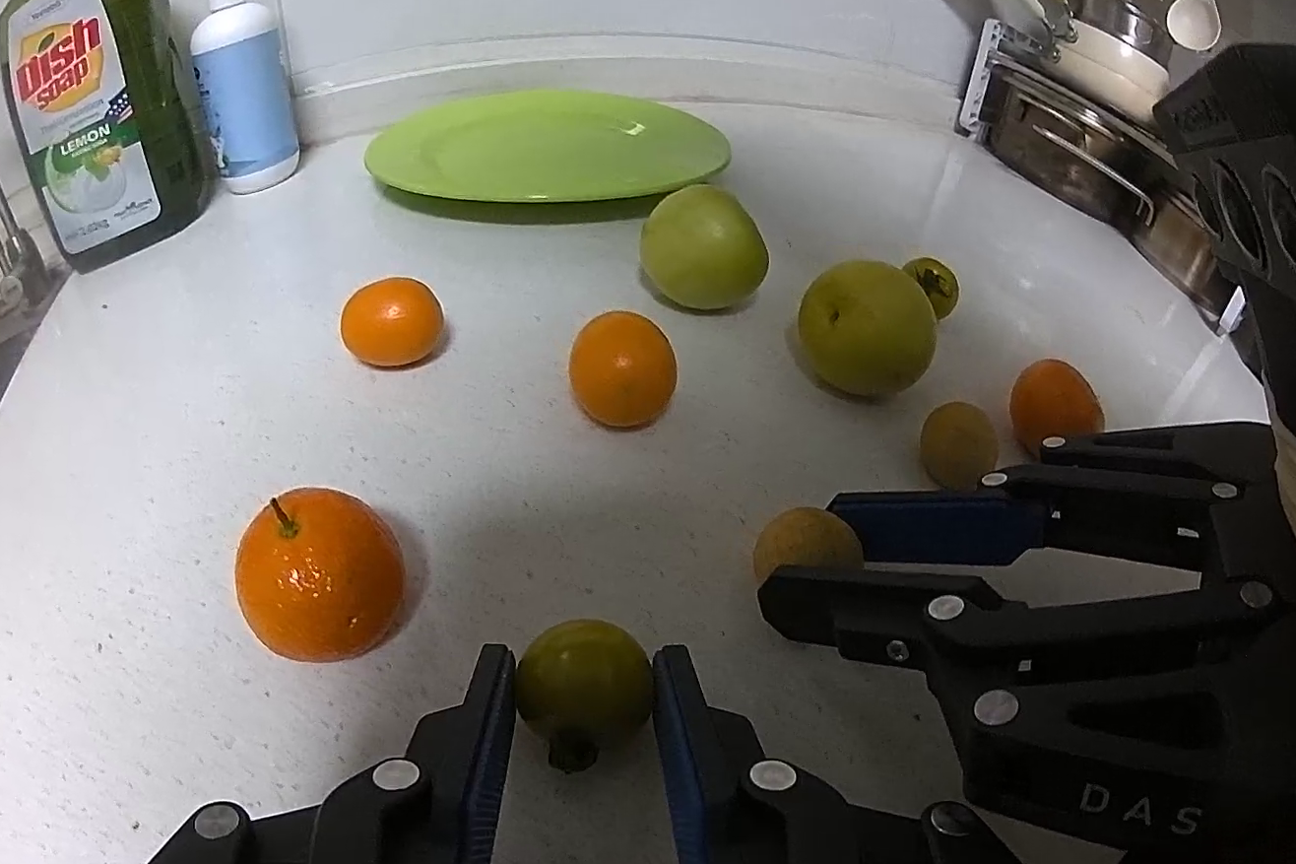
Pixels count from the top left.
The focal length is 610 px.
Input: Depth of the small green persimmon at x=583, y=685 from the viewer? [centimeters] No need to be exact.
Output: 11 centimeters
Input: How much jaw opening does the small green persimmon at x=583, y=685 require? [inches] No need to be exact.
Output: 1 inch
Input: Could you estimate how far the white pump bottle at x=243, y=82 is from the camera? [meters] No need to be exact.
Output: 0.26 meters
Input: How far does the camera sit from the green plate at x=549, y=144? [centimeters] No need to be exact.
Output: 34 centimeters
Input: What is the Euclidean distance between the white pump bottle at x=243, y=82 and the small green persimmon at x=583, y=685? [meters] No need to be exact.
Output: 0.39 meters
